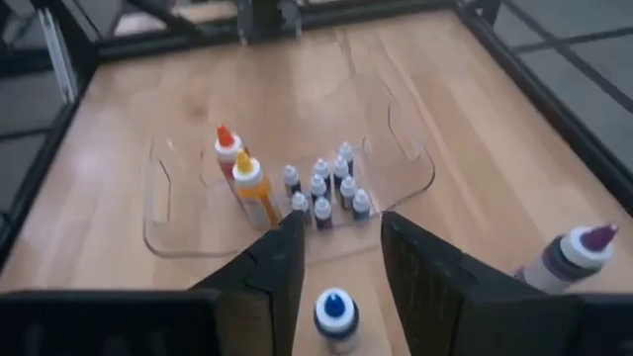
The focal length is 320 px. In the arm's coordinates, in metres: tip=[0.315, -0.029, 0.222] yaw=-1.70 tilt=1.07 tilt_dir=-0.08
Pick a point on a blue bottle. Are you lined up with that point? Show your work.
Blue bottle: pixel (334, 311)
Spot straight below the gripper: below the image
Offset right in the image ≈ -0.013 m
Offset up in the image ≈ 0.021 m
Image right, in the arm's axes = (cos(yaw), sin(yaw)) = (cos(-1.70), sin(-1.70)) = (-0.129, -0.992)
Image up, in the arm's axes = (-sin(yaw), cos(yaw)) = (0.992, -0.129)
Move = offset right * image right + offset up * image up = -0.013 * (-0.129, -0.992) + 0.021 * (0.992, -0.129) = (0.023, 0.010) m
Goal = tip + move = (0.315, -0.029) + (0.023, 0.010) = (0.338, -0.019) m
Length of the move = sqrt(0.023^2 + 0.010^2) = 0.025 m
Lined up (within 0.02 m)? 0.025 >= 0.02, so no
